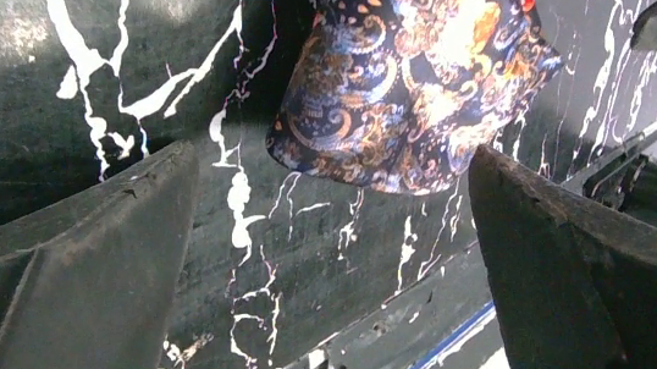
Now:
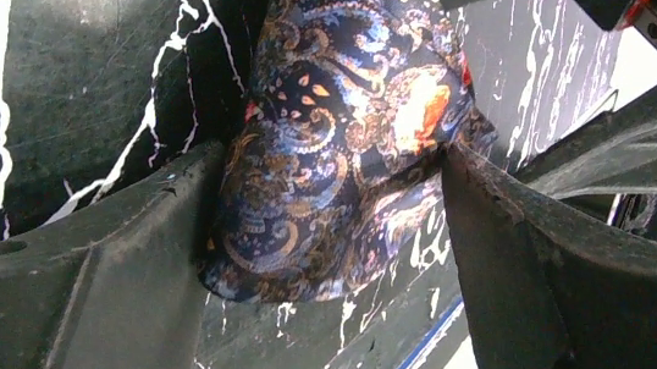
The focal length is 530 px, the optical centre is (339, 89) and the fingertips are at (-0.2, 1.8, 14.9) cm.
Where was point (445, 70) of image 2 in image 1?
out of view
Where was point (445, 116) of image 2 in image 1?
[497, 34]
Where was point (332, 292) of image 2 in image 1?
[388, 185]
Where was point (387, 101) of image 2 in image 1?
[435, 14]
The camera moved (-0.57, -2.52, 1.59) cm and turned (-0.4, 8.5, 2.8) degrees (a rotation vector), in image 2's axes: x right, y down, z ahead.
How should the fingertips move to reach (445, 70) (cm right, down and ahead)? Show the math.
In image 1: out of view, so can't triangulate
Depth ≈ 13.0 cm
Right of the camera = (x - centre x) * depth / focal length = (445 - 339) * 13.0 / 530 = 2.6 cm
Down from the camera = (y - centre y) * depth / focal length = (70 - 89) * 13.0 / 530 = -0.5 cm
From the fingertips = (right, down, depth) - fingertips = (2.6, -0.5, 13.0) - (-0.2, 1.8, 14.9) = (2.8, -2.3, -1.9) cm
Is that point where the fingertips would close? no
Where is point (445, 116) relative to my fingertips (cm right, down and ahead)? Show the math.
In image 1: (497, 34)
Lens distortion: small
Without the rotation = (497, 34) rotated by (0.4, -8.5, -2.8) degrees = (412, 27)
Shift in y = 27 - 116 = -89 px
Pixels from centre = 27 - 89 = -62 px
Depth = (focal length * move down - pixels from centre * move ahead) / shift = (530 * (-2.52) - (-62) * 1.59) / (-89) = (-1335.6 - (-98.58)) / (-89) = -1237.02 / (-89) = 13.9 cm
Right of the camera = (x - centre x) * depth / focal length = (445 - 339) * 13.9 / 530 = 2.8 cm
Down from the camera = (y - centre y) * depth / focal length = (116 - 89) * 13.9 / 530 = 0.7 cm
From the fingertips = (right, down, depth) - fingertips = (2.8, 0.7, 13.9) - (-0.2, 1.8, 14.9) = (3.0, -1.1, -1.0) cm
Is that point where the fingertips would close? maybe
